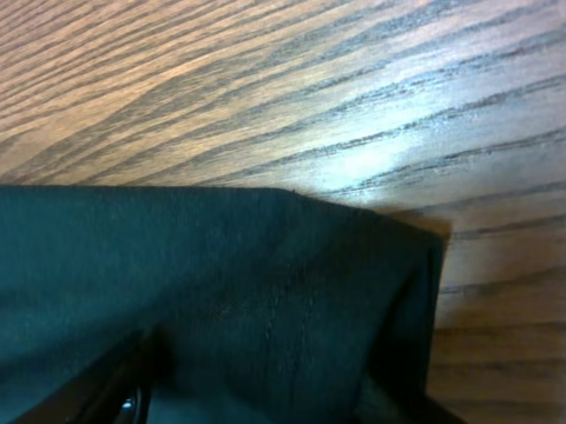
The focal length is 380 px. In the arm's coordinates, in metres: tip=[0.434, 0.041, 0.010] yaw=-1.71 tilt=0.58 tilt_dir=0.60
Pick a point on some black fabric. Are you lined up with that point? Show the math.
Black fabric: at (282, 282)
Going straight down, the gripper lands at: (252, 338)
Error right in the picture ≈ 0.008 m
Error up in the picture ≈ 0.015 m
Picture right, in the arm's axes = (cos(yaw), sin(yaw)) = (cos(-1.71), sin(-1.71)) = (-0.139, -0.990)
Picture up, in the arm's axes = (-sin(yaw), cos(yaw)) = (0.990, -0.139)
Move = error right · picture right + error up · picture up = 0.008 · (-0.139, -0.990) + 0.015 · (0.990, -0.139) = (0.014, -0.010) m
New position = tip + move = (0.434, 0.041) + (0.014, -0.010) = (0.448, 0.031) m
Distance to move = √(0.014² + (-0.010)²) = 0.017 m
Lined up (within 0.02 m)? 0.017 < 0.02, so yes
